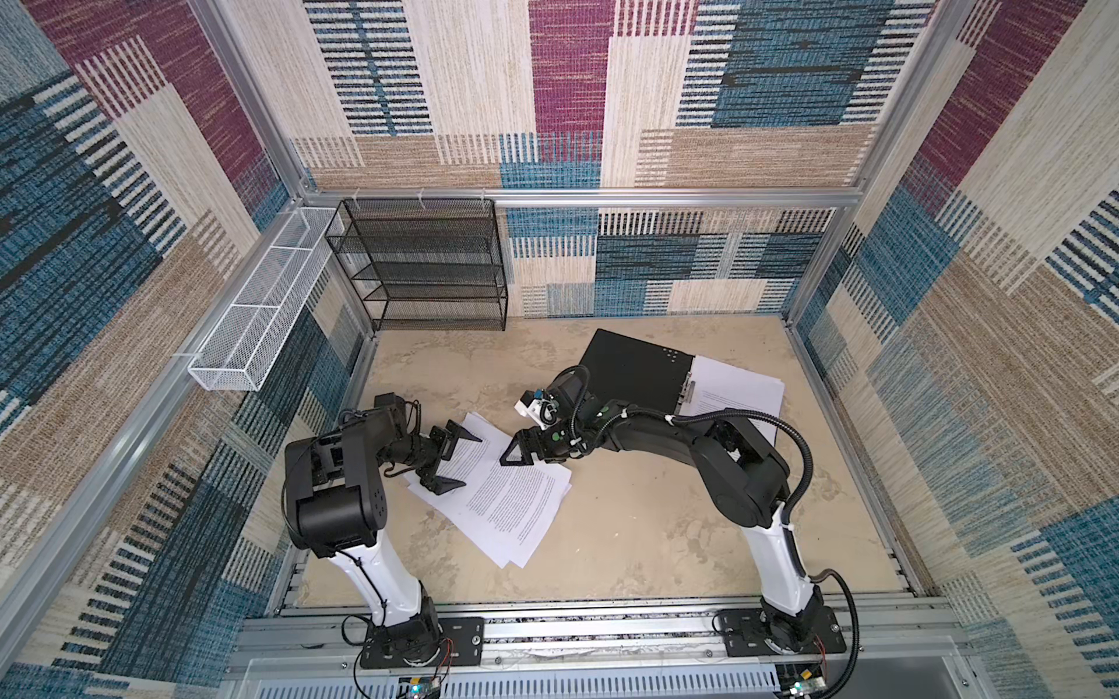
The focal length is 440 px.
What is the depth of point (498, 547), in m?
0.855
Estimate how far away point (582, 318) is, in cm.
126.0
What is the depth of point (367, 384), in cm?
111.3
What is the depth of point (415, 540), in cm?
86.4
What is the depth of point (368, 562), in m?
0.544
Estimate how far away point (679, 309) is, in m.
1.264
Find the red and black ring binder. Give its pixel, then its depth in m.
(646, 375), 1.114 m
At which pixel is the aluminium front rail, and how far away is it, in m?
(307, 642), 0.766 m
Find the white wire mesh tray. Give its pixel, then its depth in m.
(307, 240), 0.916 m
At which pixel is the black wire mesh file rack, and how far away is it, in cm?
(418, 264), 112.9 cm
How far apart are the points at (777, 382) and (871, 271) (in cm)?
31.5
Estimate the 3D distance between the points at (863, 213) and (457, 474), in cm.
105.7
